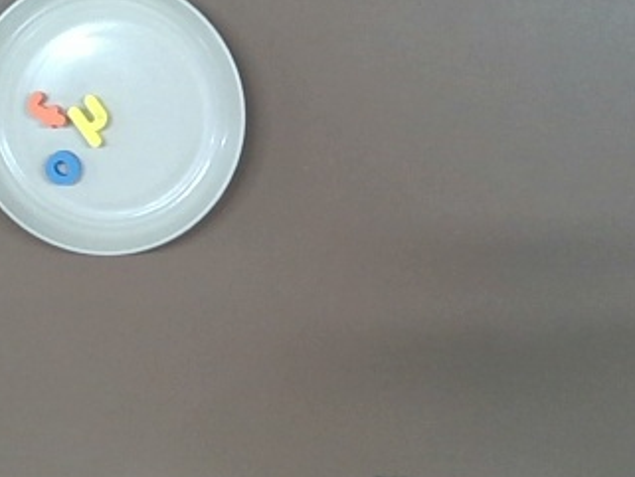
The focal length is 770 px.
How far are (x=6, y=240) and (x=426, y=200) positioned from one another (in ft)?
1.04

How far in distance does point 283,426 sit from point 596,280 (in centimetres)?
26.7

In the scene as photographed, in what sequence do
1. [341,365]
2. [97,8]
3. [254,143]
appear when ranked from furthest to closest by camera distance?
[341,365], [254,143], [97,8]

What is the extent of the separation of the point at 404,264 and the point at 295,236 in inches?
3.39

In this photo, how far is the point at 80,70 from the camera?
20.89 inches

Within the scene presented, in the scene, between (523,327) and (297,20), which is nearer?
(297,20)

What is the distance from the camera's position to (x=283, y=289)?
0.59 meters

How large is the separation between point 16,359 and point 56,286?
0.226 feet

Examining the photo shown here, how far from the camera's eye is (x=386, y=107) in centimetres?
57.2

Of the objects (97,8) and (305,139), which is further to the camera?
(305,139)

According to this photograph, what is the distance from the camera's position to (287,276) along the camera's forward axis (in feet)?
1.94

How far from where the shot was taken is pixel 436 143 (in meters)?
0.58

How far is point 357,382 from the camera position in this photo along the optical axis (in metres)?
0.62

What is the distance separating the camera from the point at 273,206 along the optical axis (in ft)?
1.89

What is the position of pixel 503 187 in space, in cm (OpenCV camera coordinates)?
(13.6, -3.9, 59.6)

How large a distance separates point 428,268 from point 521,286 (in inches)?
2.90

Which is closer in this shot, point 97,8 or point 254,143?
point 97,8

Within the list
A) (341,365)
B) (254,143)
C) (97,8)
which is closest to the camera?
(97,8)

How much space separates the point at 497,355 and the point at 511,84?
20.9 centimetres

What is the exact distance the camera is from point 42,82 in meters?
0.53

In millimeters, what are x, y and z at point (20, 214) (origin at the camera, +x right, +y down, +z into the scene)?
(-216, -17, 534)

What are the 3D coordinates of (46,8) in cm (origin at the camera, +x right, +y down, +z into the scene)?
(-18.9, -16.1, 51.0)

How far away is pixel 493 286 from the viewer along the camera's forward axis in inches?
24.14
